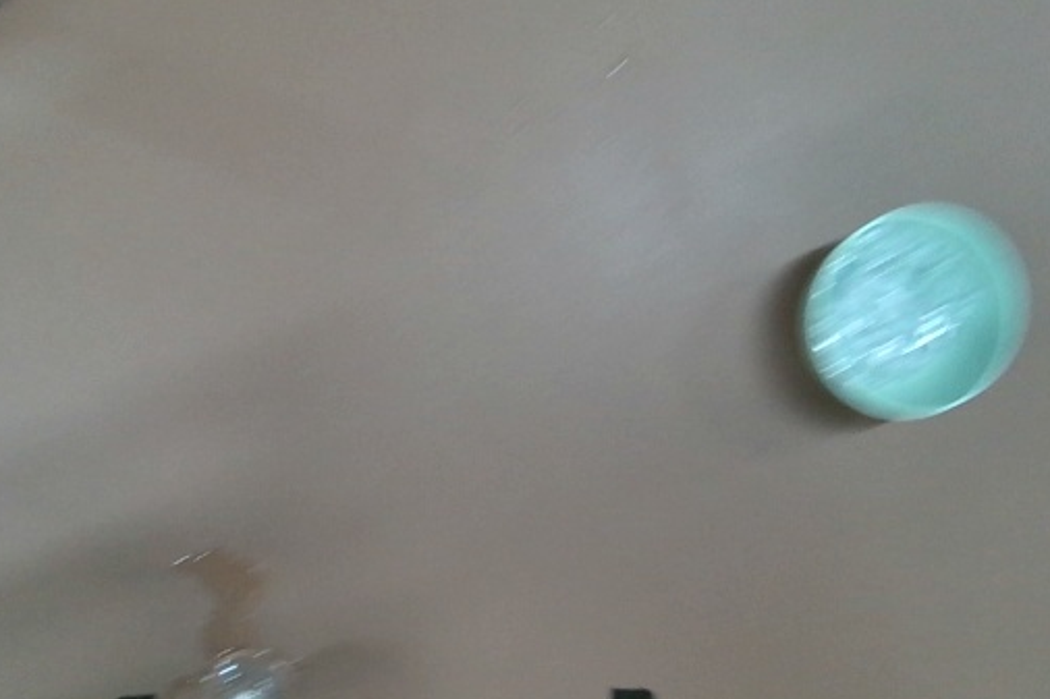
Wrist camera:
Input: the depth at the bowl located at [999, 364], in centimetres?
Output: About 52.3cm.
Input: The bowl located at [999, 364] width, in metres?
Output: About 0.134m.
